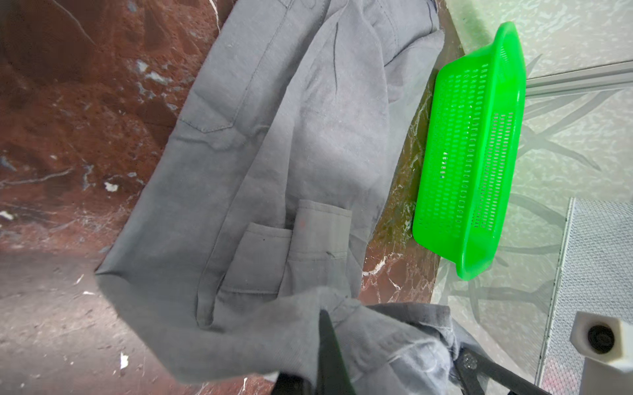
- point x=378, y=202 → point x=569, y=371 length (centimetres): 46
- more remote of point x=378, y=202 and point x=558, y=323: point x=558, y=323
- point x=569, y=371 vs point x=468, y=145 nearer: point x=468, y=145
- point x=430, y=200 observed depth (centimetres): 38
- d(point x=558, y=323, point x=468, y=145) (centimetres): 38
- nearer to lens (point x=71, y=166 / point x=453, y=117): point x=71, y=166
